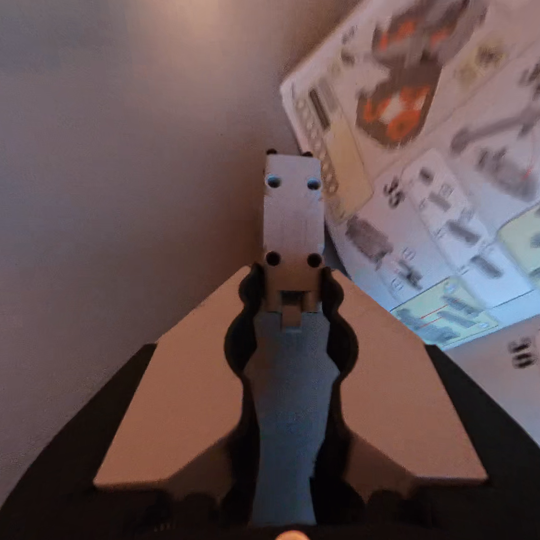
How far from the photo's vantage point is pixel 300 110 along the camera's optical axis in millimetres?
217

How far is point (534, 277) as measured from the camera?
123 millimetres

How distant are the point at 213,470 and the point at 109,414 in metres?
0.025

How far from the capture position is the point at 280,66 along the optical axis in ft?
0.786

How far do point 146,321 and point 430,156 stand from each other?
13.4cm

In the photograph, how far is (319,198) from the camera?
0.151m

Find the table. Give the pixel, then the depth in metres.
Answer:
(51,148), 0.183 metres

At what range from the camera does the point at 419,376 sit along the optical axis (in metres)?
0.080

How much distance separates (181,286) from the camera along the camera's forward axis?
0.165 metres

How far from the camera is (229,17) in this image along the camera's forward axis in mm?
249

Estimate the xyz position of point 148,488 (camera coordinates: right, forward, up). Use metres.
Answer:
(-0.021, 0.061, -0.038)

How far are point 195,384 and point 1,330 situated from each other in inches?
4.11

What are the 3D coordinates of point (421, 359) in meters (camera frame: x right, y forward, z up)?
(0.037, 0.085, -0.022)

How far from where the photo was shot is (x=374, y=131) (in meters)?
0.174
